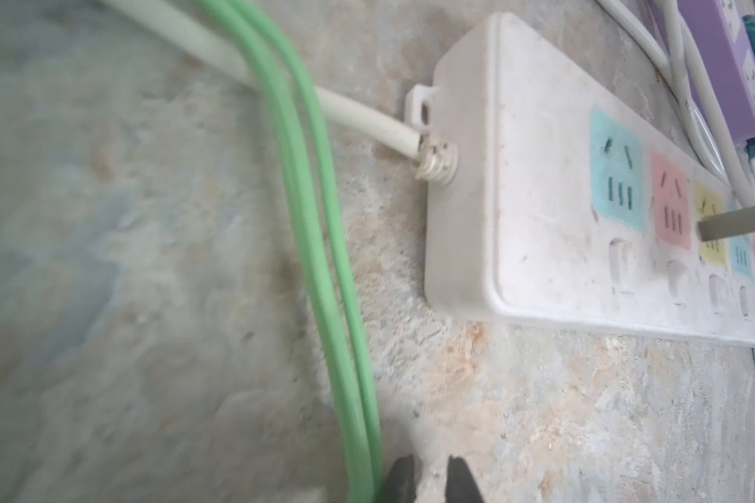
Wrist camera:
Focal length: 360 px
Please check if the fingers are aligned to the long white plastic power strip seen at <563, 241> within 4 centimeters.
No
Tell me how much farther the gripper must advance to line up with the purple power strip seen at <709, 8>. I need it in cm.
20.5
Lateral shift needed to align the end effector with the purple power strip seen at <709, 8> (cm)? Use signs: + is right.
+17.7
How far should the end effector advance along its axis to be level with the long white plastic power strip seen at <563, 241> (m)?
0.032
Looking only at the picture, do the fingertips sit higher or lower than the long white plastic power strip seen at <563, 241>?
Lower
